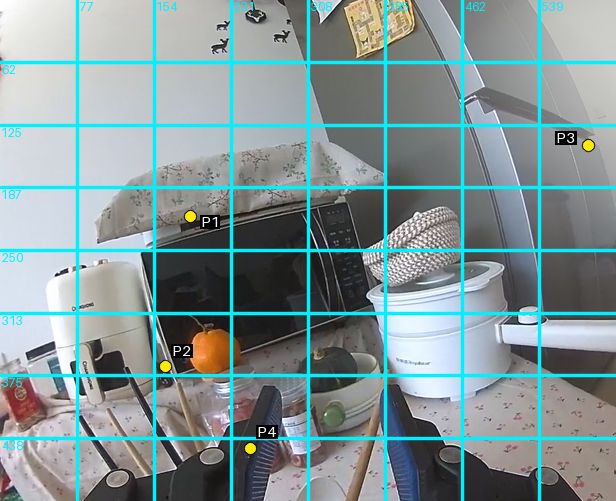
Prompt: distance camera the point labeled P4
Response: 2.9 inches.

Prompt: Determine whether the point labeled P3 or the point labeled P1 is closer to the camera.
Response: The point labeled P1.

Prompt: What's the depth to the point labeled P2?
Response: 24.5 inches.

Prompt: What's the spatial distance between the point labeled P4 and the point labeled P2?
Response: 25.6 inches.

